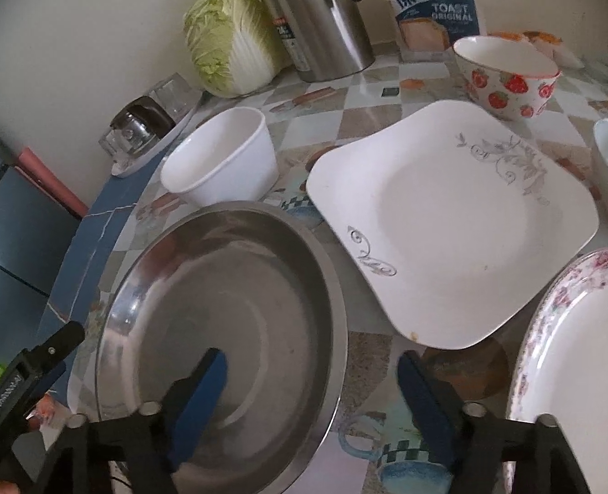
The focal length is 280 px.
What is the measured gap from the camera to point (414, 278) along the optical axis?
151 millimetres

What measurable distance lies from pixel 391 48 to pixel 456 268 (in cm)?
42.0

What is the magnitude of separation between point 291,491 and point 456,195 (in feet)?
0.720

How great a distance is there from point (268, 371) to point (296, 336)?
29mm

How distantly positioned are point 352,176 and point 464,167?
0.292 feet

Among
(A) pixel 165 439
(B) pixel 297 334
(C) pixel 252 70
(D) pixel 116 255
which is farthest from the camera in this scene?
(C) pixel 252 70

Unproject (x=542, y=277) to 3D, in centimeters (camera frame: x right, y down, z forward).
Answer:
(12.6, 1.2, 10.7)

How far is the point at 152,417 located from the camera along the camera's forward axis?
0.211 feet

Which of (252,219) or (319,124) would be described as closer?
(252,219)

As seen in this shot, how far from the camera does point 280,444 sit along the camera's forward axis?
0.133 meters

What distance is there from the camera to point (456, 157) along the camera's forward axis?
18.9cm

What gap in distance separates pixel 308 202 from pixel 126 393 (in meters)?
0.236

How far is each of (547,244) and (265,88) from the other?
462 millimetres

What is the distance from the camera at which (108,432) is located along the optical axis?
0.055 m

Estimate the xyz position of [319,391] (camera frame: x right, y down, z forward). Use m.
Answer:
(0.008, 0.081, 0.143)

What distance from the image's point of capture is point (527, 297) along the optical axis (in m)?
0.105

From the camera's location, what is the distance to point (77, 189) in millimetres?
1089

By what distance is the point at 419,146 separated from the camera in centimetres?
20.4

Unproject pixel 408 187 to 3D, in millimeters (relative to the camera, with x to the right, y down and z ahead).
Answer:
(76, -45, 193)

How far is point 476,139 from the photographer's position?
183mm

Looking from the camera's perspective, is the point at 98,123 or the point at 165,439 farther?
the point at 98,123

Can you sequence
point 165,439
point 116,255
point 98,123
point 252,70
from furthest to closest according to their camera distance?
point 98,123, point 252,70, point 116,255, point 165,439
